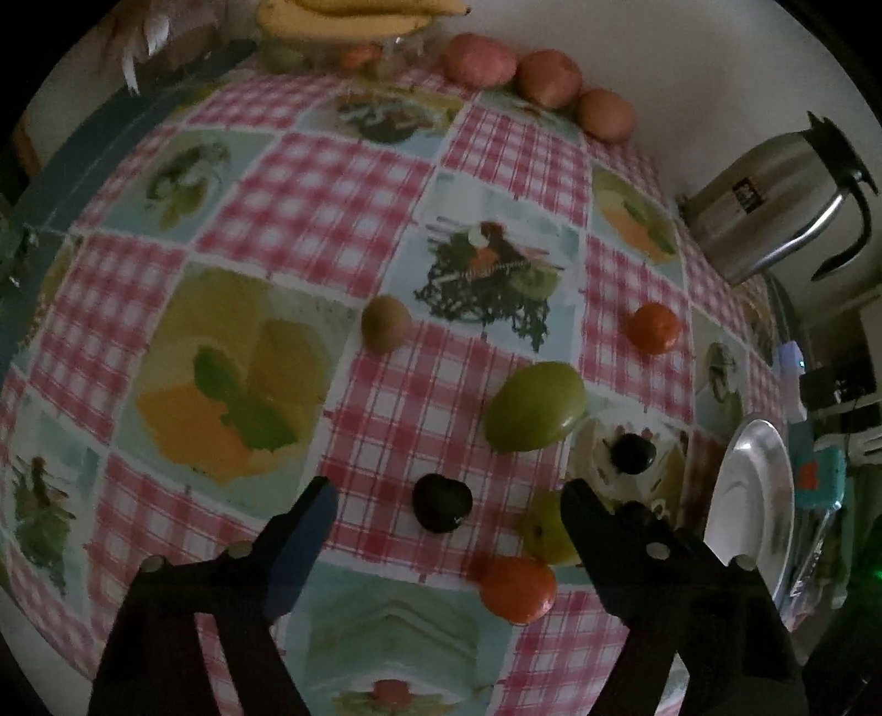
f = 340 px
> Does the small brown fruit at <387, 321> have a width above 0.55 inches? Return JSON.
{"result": true}
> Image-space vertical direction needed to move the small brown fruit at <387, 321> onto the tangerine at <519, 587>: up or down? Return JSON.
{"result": "down"}
